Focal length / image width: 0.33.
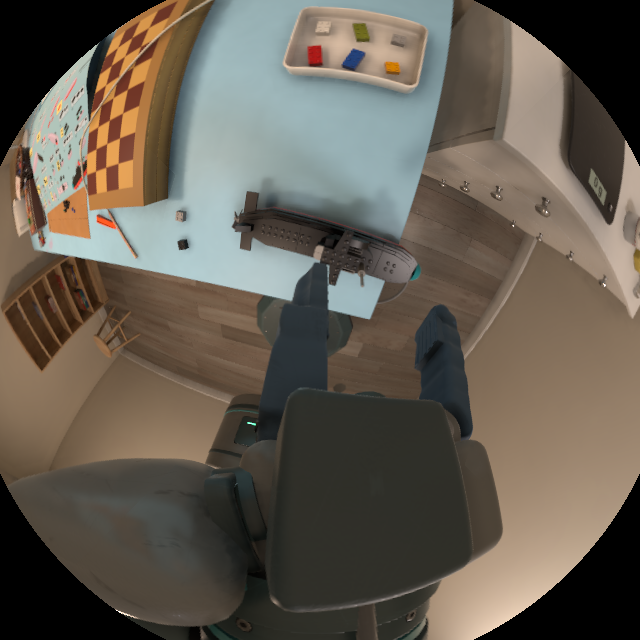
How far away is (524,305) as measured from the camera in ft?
2.45

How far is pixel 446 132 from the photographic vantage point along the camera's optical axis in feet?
0.79

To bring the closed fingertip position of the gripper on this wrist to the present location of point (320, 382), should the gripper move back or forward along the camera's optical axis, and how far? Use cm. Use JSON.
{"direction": "back", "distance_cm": 8.3}

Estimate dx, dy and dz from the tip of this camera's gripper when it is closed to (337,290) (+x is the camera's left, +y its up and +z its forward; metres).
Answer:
(-0.024, 0.019, 0.167)

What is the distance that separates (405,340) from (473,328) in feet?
1.61

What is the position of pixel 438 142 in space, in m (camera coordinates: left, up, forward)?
(-0.239, 0.358, 0.278)

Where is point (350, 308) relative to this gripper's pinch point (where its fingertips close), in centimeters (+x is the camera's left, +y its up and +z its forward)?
(-4.6, -0.7, 18.3)

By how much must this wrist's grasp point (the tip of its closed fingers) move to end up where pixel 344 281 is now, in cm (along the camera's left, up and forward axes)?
(-3.3, 3.1, 15.6)

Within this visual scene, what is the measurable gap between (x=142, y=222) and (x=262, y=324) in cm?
86.7

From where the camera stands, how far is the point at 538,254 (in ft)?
2.12

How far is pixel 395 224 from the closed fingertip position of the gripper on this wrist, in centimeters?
16.5

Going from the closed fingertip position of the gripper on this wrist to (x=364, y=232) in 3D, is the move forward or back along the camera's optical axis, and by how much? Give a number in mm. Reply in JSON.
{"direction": "forward", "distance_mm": 92}

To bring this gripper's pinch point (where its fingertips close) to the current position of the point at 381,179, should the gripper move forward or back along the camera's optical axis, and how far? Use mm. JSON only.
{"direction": "forward", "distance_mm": 62}

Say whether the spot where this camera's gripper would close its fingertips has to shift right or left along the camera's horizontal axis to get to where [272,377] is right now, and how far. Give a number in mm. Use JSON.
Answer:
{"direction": "left", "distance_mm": 17}

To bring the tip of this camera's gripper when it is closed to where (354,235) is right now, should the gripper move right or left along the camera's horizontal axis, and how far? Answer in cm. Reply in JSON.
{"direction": "right", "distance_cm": 3.7}

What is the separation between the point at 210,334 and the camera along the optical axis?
1.53 meters

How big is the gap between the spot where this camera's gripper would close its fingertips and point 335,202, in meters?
0.15

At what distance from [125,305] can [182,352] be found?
0.82 m

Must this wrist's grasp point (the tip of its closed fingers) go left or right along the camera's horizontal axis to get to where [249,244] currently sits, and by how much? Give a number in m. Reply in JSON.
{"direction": "left", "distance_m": 0.095}

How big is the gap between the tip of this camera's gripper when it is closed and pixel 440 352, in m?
0.09
